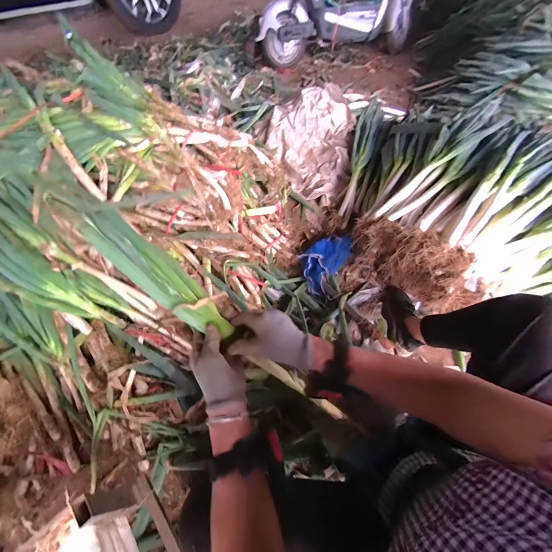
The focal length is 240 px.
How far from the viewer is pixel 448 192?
2.868 feet

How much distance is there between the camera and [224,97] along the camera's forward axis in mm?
1438

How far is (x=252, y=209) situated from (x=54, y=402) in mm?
851

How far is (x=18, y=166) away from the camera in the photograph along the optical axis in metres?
0.696

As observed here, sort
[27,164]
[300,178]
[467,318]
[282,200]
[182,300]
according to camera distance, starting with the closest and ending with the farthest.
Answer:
1. [182,300]
2. [467,318]
3. [27,164]
4. [282,200]
5. [300,178]

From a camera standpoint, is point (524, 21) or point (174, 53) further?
point (174, 53)

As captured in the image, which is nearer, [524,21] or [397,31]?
[524,21]

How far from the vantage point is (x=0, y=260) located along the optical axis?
2.061ft

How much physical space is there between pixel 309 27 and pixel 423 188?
1625mm

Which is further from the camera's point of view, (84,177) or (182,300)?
(84,177)

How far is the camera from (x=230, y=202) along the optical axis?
0.774m

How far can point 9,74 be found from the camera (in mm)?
714

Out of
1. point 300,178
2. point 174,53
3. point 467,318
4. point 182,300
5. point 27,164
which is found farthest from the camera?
point 174,53

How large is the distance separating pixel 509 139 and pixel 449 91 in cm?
91.1

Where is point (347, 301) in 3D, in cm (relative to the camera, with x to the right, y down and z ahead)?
(26.3, 9.5, 89.2)

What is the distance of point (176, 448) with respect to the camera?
66.1 cm

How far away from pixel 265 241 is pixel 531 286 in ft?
3.109

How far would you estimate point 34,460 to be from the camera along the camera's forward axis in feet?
2.109

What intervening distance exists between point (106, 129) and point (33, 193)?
280 mm

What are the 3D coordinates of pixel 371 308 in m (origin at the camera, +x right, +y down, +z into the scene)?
(0.330, 0.112, 0.840)

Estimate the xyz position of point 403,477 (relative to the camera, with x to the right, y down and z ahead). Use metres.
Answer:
(0.184, 0.292, 0.353)

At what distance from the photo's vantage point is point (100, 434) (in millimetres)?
609

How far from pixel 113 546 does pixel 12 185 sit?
0.892m
